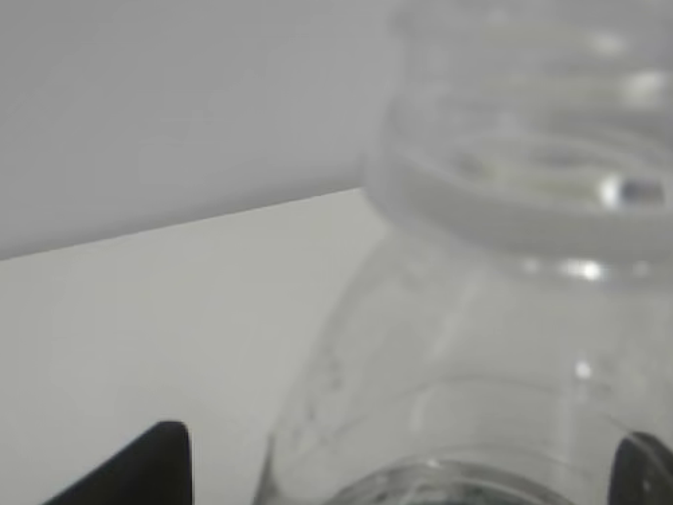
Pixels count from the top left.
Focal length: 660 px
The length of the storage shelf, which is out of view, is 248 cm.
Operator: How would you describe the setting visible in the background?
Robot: The background consists of a plain, whitish surface with a plain grey area beyond it.
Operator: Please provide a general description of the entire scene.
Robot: A clear, transparent bottle is seen very close up on the right side of the photo, slightly out of focus. Two dark gripper tips appear along the lower edge, one on the left and one on the right. Behind them are a plain white surface and a grey background.
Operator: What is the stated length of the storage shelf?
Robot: 248 cm
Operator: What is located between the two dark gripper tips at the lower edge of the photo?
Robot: A transparent bottle
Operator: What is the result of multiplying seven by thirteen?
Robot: Seven multiplied by thirteen equals ninety-one.
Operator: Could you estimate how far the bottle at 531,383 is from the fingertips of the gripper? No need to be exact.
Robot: 0.15 m
